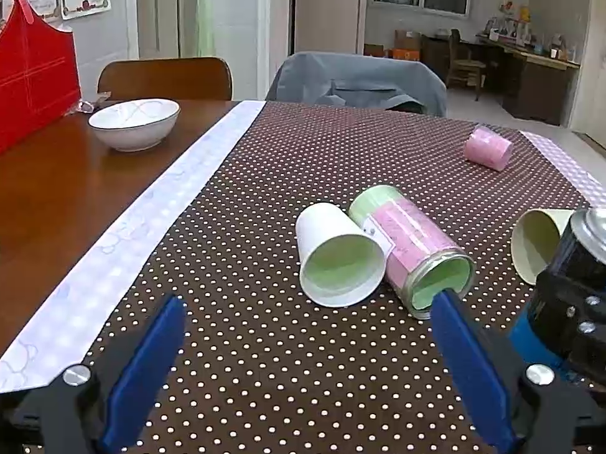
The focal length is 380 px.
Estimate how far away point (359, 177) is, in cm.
54.3
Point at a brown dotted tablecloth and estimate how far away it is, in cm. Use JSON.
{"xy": [302, 402], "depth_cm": 23.6}
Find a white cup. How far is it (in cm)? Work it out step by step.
Pixel: (339, 255)
Edge pixels: (303, 290), (359, 227)
Apparent size = sqrt((359 - 303)**2 + (290 - 227)**2) = 84 px
True size ~ 7.1 cm
Distance from the camera = focal length * true size / apparent size = 380 * 7.1 / 84 = 32.1 cm
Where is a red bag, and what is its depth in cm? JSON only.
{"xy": [10, 85], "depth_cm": 60.0}
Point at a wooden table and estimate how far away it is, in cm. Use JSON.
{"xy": [53, 215], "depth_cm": 42.1}
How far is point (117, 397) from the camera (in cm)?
6.8
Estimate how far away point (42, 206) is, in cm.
43.7
